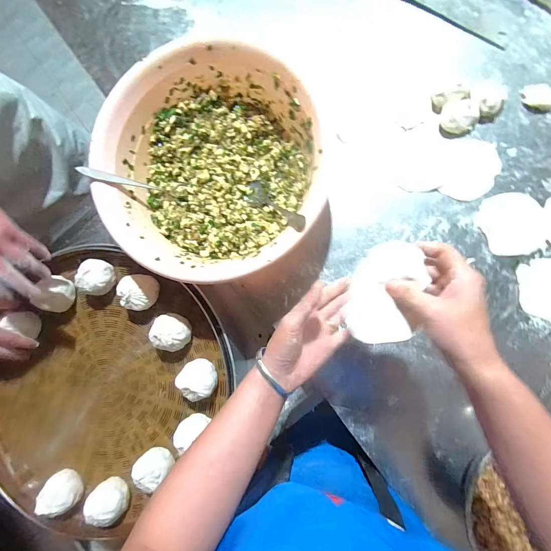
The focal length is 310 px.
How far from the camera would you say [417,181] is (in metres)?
0.513

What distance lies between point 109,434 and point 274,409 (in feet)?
1.354

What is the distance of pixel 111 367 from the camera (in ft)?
1.893

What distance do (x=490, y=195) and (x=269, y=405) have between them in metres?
0.471

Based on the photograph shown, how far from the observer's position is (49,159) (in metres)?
0.682

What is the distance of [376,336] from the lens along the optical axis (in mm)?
335

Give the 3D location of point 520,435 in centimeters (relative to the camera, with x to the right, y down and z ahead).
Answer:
(19.8, 12.9, 25.1)

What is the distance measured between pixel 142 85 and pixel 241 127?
0.155 metres

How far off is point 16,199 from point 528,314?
3.214ft

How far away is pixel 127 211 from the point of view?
0.470 m

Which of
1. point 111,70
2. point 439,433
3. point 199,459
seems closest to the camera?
point 199,459

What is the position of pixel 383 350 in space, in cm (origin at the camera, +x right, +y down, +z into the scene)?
(17.9, 12.3, 51.3)

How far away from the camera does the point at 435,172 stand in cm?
50.7

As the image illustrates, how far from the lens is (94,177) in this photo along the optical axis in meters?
0.456

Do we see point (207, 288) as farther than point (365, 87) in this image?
Yes

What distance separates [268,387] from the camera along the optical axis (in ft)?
1.092

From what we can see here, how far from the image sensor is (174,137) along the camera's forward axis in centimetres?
51.8

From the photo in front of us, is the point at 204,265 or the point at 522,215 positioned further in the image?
the point at 522,215

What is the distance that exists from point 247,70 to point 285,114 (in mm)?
83

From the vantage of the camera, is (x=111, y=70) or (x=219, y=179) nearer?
(x=219, y=179)

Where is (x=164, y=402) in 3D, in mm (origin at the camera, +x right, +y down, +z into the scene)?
(-201, 229, 561)

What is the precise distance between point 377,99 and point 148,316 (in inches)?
21.51

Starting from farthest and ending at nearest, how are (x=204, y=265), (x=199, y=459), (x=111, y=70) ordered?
(x=111, y=70), (x=204, y=265), (x=199, y=459)
